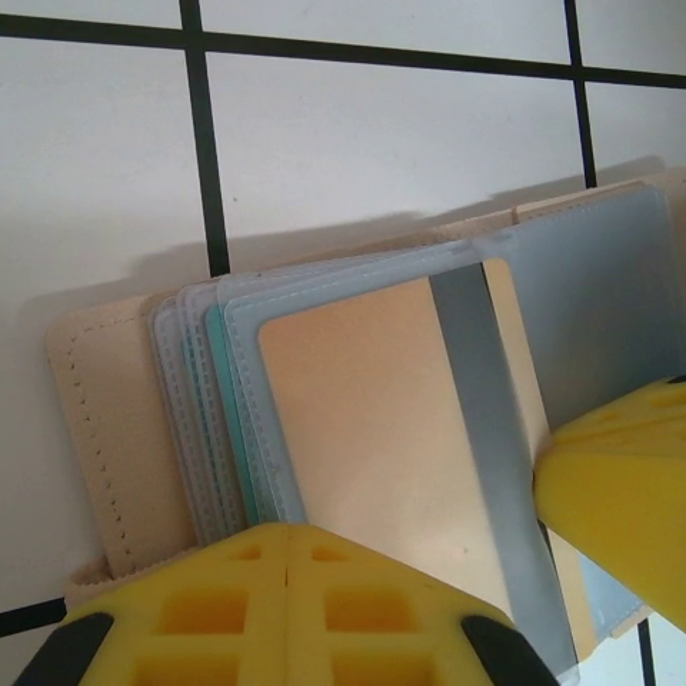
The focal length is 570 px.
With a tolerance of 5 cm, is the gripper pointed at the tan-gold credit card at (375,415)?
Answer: Yes.
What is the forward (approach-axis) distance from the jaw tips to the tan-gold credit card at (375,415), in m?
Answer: 0.017
